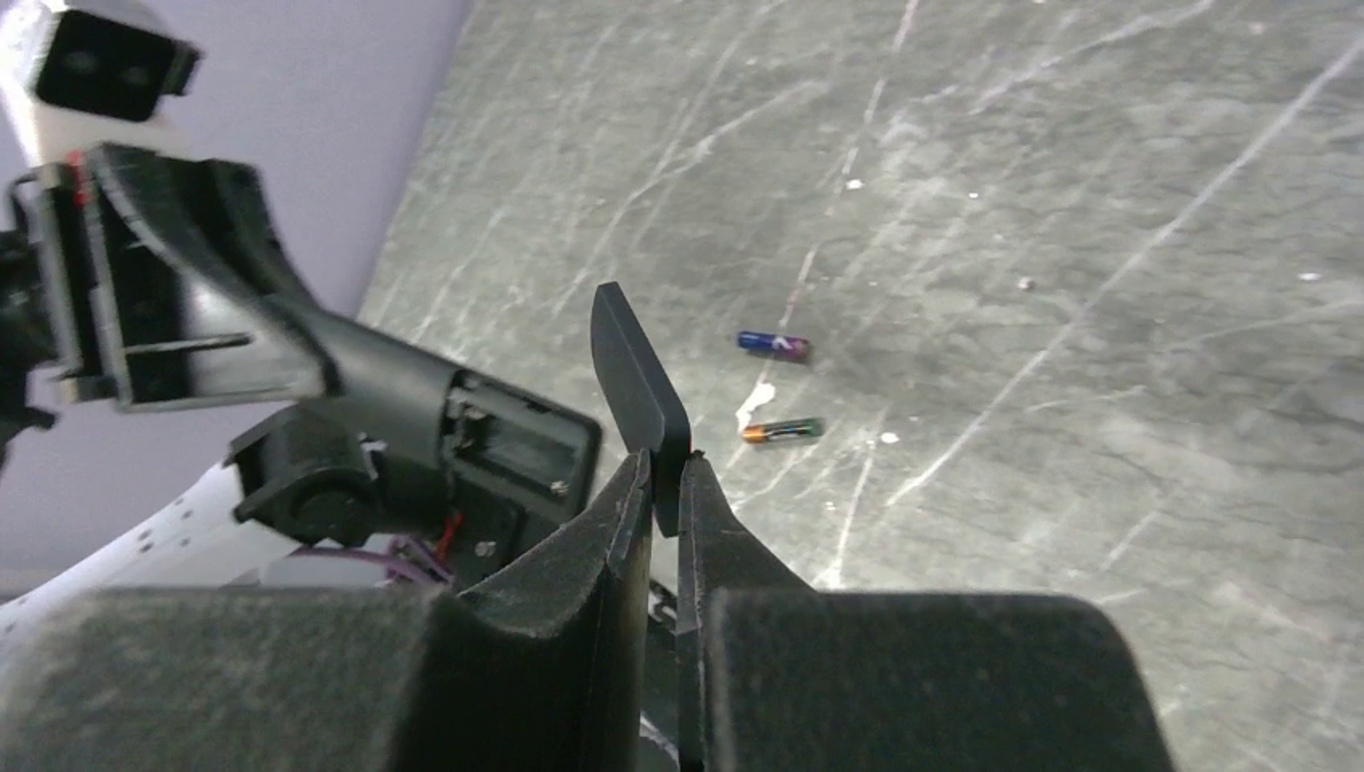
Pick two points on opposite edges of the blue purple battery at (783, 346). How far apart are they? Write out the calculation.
Physical size ≈ 4.4 cm
Opposite edges: (736, 339), (810, 350)
Size in the image = √((810 − 736)² + (350 − 339)²) = 75 px
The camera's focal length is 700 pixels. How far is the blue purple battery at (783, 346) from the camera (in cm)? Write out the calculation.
Depth = focal length × physical size / size in the image = 700 × 4.4 / 75 = 41.1 cm
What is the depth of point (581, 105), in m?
0.56
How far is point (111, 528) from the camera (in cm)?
65.6
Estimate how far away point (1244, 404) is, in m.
0.26
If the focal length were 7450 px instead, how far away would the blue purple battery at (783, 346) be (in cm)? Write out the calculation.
Depth = focal length × physical size / size in the image = 7450 × 4.4 / 75 = 437.1 cm
